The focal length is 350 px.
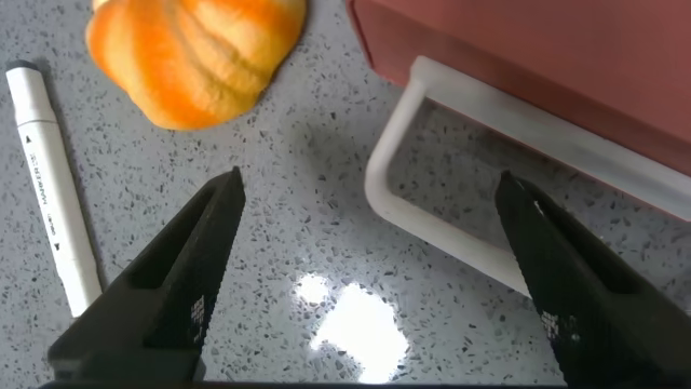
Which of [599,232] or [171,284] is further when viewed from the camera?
[599,232]

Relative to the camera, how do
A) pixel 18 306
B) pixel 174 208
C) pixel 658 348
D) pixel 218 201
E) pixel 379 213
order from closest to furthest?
pixel 658 348 → pixel 218 201 → pixel 379 213 → pixel 174 208 → pixel 18 306

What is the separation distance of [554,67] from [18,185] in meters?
0.282

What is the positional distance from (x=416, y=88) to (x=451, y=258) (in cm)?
8.4

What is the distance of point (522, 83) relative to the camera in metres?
0.093

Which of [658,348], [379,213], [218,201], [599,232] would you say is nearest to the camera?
[658,348]

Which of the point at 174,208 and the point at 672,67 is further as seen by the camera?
the point at 174,208

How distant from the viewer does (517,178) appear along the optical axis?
0.113 meters

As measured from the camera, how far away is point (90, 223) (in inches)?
8.04

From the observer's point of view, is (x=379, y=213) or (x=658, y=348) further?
(x=379, y=213)

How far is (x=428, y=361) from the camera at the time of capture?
0.170m

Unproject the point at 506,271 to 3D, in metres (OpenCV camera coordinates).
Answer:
(0.056, 0.025, 0.120)

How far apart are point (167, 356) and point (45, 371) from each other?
0.746ft

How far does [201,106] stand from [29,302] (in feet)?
0.587

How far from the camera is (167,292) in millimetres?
74

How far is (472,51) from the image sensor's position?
9.0cm

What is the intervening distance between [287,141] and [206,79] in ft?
0.160

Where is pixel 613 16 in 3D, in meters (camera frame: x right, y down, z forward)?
(0.064, -0.043, 0.082)

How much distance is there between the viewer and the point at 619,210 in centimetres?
15.2

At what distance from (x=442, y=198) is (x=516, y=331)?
0.071 meters

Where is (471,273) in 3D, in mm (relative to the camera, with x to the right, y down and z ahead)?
(61, 36, 165)

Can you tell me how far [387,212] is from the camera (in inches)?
5.03

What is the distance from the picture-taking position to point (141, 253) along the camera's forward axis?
0.286 feet
